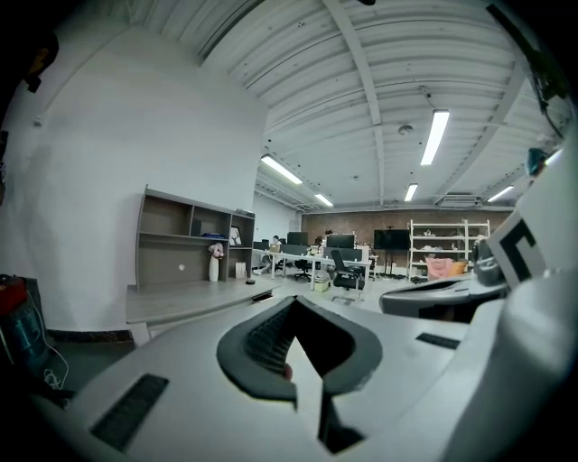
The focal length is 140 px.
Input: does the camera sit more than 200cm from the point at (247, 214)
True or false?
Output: False
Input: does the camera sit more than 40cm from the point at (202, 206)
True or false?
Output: True
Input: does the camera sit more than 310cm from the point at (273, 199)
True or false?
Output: True
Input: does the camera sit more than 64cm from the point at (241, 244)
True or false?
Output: True
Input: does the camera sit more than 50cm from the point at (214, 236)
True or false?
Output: True
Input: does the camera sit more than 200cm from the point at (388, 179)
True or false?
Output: True
